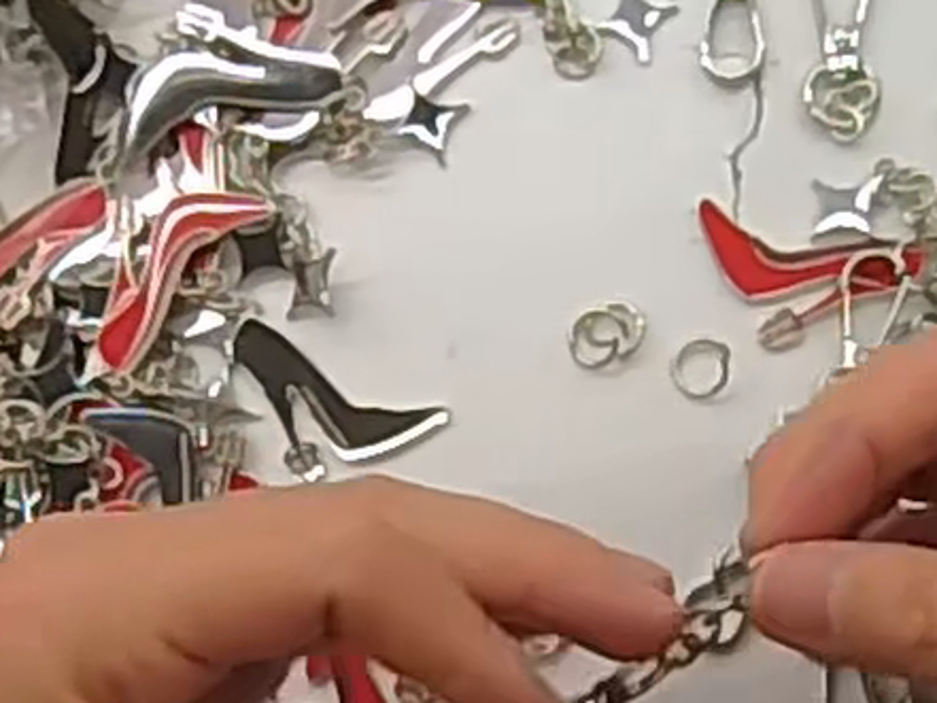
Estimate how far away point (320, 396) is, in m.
0.308
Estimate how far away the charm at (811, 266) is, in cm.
30.2
